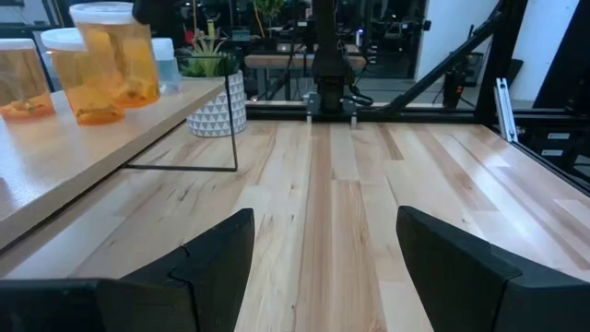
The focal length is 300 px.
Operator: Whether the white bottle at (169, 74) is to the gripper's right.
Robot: No.
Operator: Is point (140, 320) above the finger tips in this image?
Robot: No.
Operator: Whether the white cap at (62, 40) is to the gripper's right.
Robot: No.
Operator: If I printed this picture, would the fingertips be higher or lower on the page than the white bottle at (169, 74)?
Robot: In the picture, the fingertips appear lower than the white bottle at (169, 74).
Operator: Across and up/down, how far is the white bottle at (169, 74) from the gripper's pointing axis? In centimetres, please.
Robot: Go 16.7 cm left and 4.1 cm up.
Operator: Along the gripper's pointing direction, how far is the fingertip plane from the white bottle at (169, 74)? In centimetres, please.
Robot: The white bottle at (169, 74) is 28.0 cm ahead.
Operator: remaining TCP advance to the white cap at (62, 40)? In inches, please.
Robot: 6.3 in ahead.
